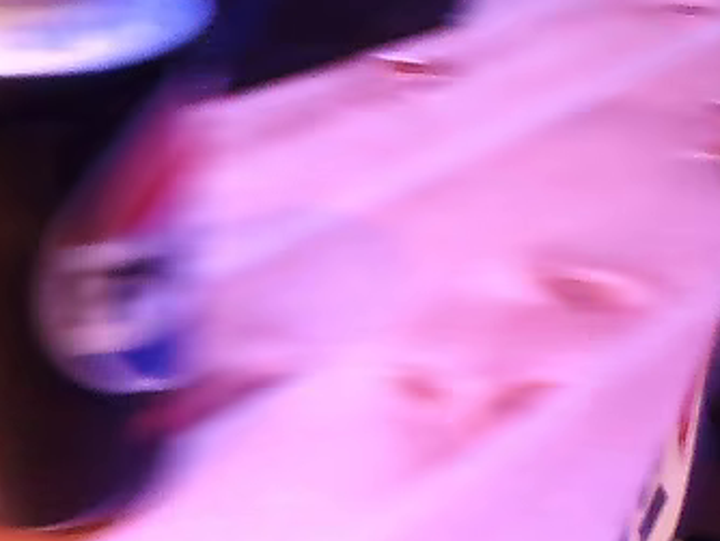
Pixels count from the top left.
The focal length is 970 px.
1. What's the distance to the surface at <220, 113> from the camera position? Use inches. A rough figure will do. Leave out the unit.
14
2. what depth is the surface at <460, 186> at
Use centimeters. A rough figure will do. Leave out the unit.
33
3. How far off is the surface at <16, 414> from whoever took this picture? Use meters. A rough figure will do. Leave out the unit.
0.17
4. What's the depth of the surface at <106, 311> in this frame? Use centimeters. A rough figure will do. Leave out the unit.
17
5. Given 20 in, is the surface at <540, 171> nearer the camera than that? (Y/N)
Y
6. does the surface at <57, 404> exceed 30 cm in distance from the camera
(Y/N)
N
